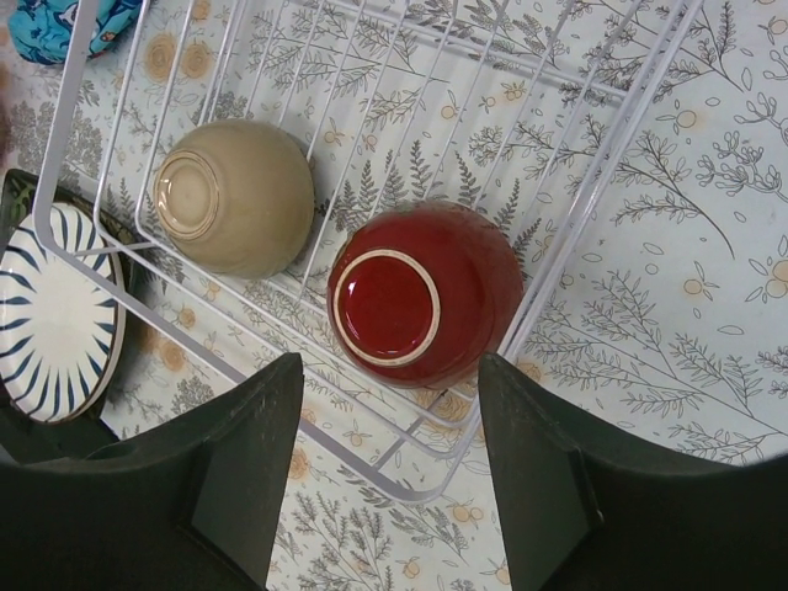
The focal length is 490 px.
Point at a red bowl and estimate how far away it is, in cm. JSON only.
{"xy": [425, 283], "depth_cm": 23.4}
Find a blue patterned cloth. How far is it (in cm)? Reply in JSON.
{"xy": [42, 24], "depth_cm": 41.7}
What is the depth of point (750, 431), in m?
0.255
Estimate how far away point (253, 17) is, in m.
0.364
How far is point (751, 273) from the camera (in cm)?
24.9
